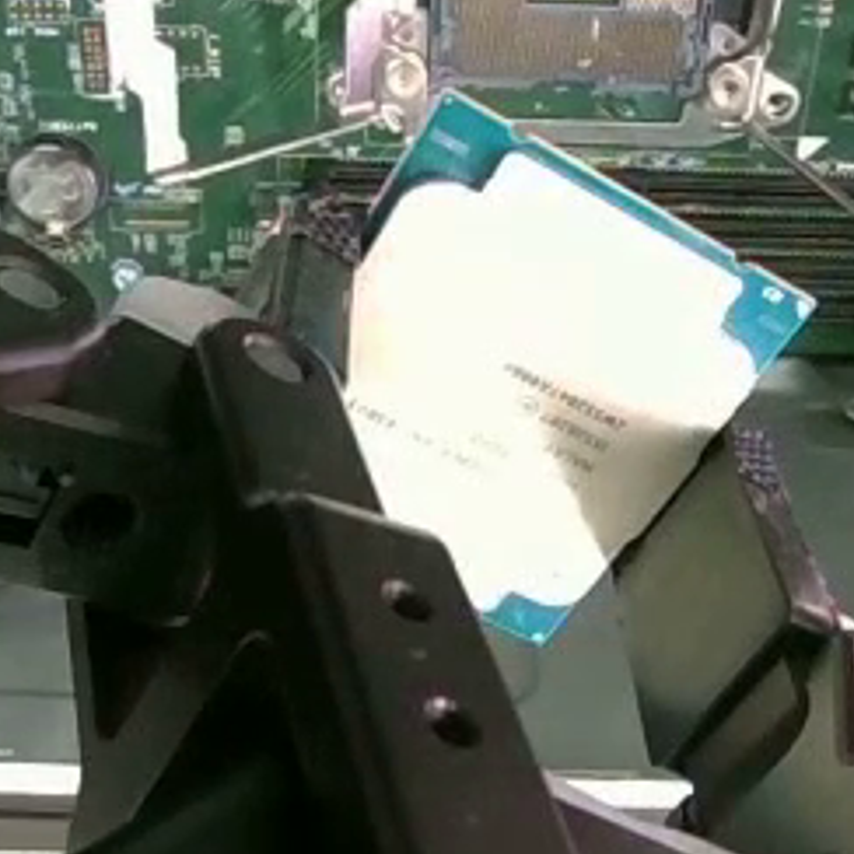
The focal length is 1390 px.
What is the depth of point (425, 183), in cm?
14.1
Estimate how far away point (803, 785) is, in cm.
11.4
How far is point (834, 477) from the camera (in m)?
0.307
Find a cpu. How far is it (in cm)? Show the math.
Position in the image: (554, 400)
Opposite edges: (365, 258), (678, 481)
Size in the image = √((678 − 365)² + (481 − 258)²) = 384 px
True size ≈ 4.1 cm
Depth = focal length × true size / size in the image = 1390 × 4.1 / 384 = 14.8 cm
